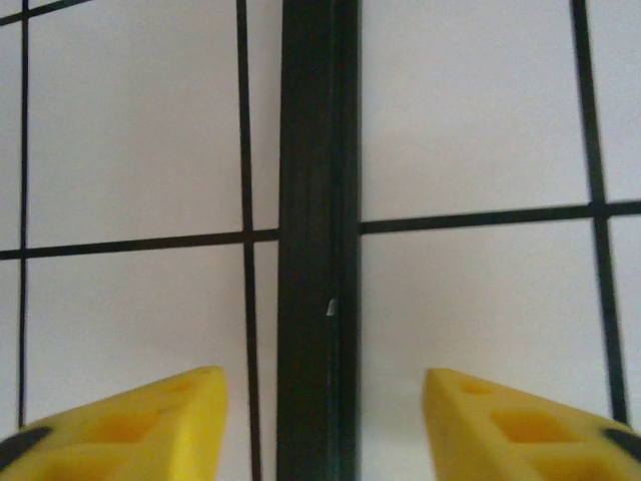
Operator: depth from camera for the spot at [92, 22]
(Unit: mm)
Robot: Approximately 154mm.
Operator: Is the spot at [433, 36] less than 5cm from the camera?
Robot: no
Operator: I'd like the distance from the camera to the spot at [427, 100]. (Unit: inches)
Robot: It's about 4.6in away.
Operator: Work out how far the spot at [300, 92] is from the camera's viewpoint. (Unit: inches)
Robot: The spot at [300, 92] sits about 4.8in away.
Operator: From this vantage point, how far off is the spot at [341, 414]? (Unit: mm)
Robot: 115mm or so.
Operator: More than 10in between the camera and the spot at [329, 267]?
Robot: no
